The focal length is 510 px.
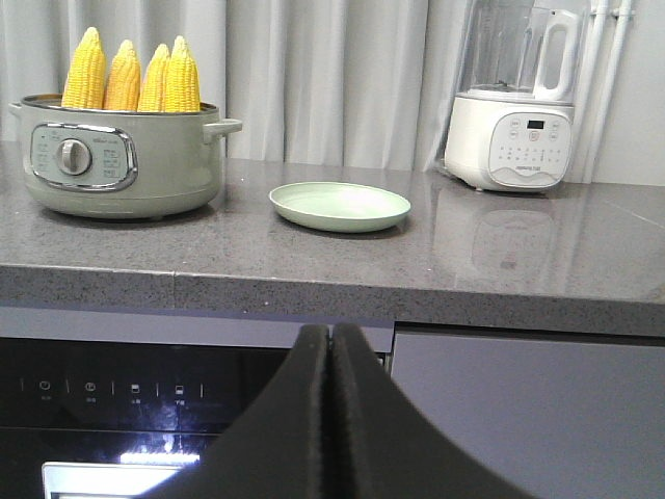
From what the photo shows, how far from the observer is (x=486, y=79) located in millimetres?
1022

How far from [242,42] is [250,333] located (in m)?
0.717

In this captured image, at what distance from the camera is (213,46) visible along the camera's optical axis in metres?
1.029

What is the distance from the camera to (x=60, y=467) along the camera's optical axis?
0.590 m

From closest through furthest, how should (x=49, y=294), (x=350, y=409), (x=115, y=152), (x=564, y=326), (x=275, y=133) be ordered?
(x=350, y=409), (x=49, y=294), (x=564, y=326), (x=115, y=152), (x=275, y=133)

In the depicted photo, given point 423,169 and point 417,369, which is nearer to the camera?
point 417,369

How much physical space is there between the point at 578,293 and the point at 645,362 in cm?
12.2

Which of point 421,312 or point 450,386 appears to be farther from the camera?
point 450,386

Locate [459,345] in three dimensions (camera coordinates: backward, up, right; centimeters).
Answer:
(-55.1, -12.0, 13.6)

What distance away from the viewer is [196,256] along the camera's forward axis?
552 millimetres

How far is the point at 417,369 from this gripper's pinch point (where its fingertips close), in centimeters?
46.4

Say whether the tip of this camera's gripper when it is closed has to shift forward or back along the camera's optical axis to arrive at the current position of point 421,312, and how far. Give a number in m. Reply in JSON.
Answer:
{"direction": "forward", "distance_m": 0.407}

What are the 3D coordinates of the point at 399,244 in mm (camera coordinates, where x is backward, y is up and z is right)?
(-640, -14, 83)

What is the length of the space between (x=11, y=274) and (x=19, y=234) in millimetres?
94

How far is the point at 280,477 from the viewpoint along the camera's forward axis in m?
0.062

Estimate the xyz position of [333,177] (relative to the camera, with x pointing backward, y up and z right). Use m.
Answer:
(-1.002, 0.110, 0.001)

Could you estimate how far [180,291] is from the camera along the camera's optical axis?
20.12 inches

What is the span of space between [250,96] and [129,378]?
2.278ft

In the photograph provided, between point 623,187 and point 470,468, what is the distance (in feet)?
4.002

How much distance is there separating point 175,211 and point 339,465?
1.958 feet

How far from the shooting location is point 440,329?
0.547 meters

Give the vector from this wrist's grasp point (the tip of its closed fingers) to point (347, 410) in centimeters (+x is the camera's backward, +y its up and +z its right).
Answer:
(3.7, 0.2, 0.2)

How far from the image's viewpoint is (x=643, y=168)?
1.155 meters

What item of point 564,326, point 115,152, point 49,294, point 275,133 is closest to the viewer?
point 49,294

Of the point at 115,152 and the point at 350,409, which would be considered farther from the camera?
the point at 115,152

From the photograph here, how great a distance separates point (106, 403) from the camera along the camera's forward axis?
564mm

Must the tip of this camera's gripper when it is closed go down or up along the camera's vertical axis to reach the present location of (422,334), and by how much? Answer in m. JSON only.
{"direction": "down", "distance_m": 0.077}
